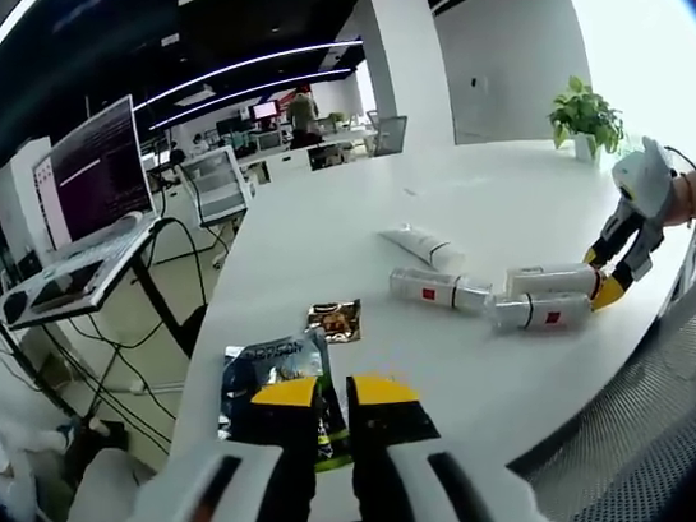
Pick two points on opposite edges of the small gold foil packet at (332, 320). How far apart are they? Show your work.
Actual size ≈ 6.1 cm
Endpoints: (308, 320), (359, 320)
Apparent size = 359 - 308 = 51 px
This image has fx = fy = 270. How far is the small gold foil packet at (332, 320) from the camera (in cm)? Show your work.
Depth = focal length × actual size / apparent size = 270 × 6.1 / 51 = 32.3 cm
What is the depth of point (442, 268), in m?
0.327
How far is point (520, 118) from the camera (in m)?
2.246
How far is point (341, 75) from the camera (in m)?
5.025
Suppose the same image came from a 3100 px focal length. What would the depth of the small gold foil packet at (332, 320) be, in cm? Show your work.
Depth = focal length × actual size / apparent size = 3100 × 6.1 / 51 = 370.8 cm
